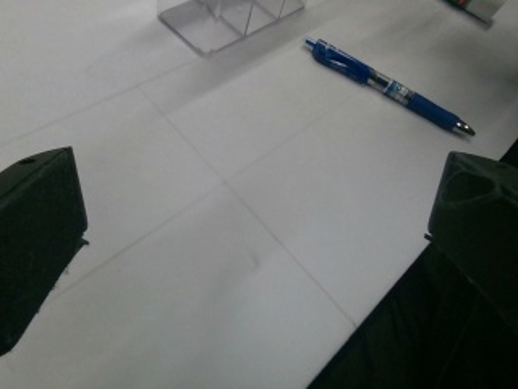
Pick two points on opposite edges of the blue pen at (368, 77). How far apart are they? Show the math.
Actual size ≈ 15.0 cm
Edge pixels: (304, 42), (472, 135)
Size in pixels = sqrt((472 - 304)^2 + (135 - 42)^2) = 192 px
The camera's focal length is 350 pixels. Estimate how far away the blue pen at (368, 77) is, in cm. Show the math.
Distance = focal length * actual size / size in pixels = 350 * 15.0 / 192 = 27.3 cm
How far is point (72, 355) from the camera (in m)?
0.154
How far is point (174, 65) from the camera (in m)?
0.251
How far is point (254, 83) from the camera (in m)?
0.258
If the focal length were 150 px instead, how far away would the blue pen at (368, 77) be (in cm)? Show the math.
Distance = focal length * actual size / size in pixels = 150 * 15.0 / 192 = 11.7 cm
